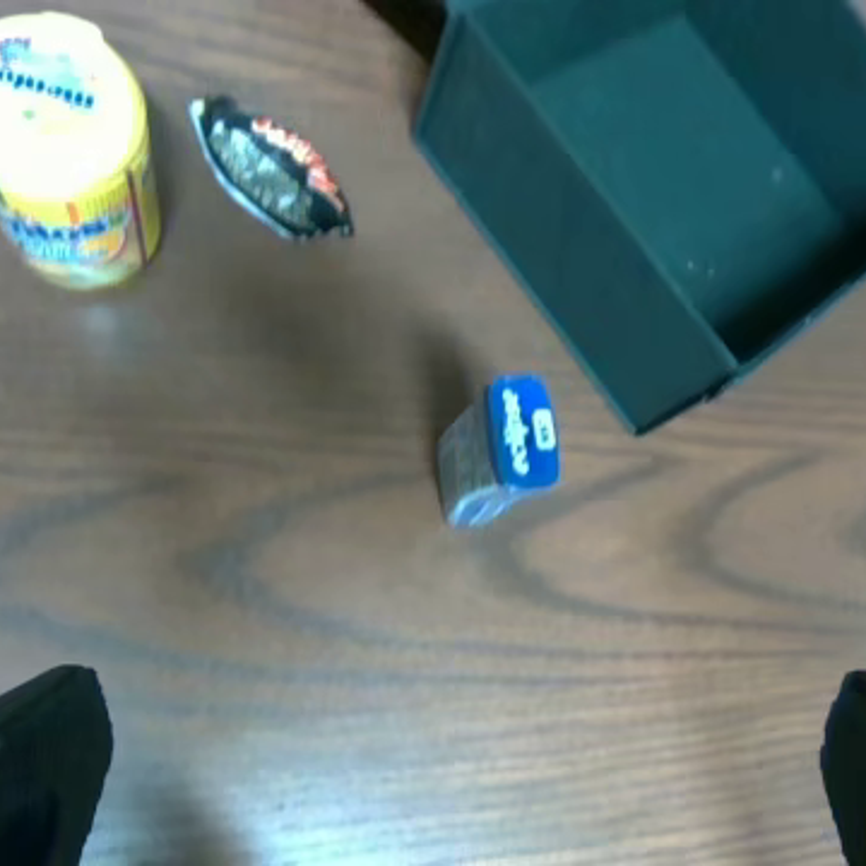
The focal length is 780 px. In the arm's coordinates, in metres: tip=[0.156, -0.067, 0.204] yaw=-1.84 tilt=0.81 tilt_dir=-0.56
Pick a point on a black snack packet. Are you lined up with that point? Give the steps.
Black snack packet: at (275, 179)
Going straight down, the gripper lands at: (288, 688)
Offset right in the image ≈ -0.023 m
Offset up in the image ≈ 0.206 m
Image right, in the arm's axes = (cos(yaw), sin(yaw)) = (cos(-1.84), sin(-1.84)) = (-0.266, -0.964)
Image up, in the arm's axes = (-sin(yaw), cos(yaw)) = (0.964, -0.266)
Move = offset right × image right + offset up × image up = -0.023 × (-0.266, -0.964) + 0.206 × (0.964, -0.266) = (0.205, -0.033) m
New position = tip + move = (0.156, -0.067) + (0.205, -0.033) = (0.361, -0.100) m
Distance to move = √(0.205² + (-0.033)²) = 0.208 m
Lined up (within 0.02 m)? 0.208 ≥ 0.02, so no
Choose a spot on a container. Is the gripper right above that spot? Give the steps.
Container: at (39, 87)
Going straight down, the gripper lands at: (288, 688)
Offset right in the image ≈ -0.095 m
Offset up in the image ≈ 0.170 m
Image right, in the arm's axes = (cos(yaw), sin(yaw)) = (cos(-1.84), sin(-1.84)) = (-0.266, -0.964)
Image up, in the arm's axes = (-sin(yaw), cos(yaw)) = (0.964, -0.266)
Move = offset right × image right + offset up × image up = -0.095 × (-0.266, -0.964) + 0.170 × (0.964, -0.266) = (0.189, 0.046) m
New position = tip + move = (0.156, -0.067) + (0.189, 0.046) = (0.345, -0.021) m
Distance to move = √(0.189² + 0.046²) = 0.195 m
Lined up (within 0.02 m)? 0.195 ≥ 0.02, so no
